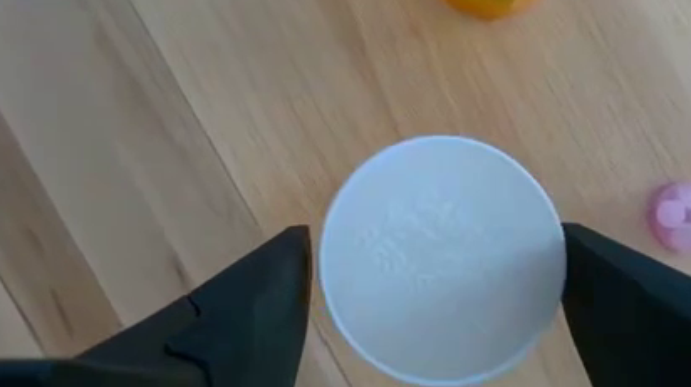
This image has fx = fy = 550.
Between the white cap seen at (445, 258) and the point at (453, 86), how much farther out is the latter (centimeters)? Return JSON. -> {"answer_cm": 8.2}
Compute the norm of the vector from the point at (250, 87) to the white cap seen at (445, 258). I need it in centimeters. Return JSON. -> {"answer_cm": 10.2}
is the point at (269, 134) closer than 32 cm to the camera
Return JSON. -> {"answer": true}
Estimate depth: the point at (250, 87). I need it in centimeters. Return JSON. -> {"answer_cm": 16.1}
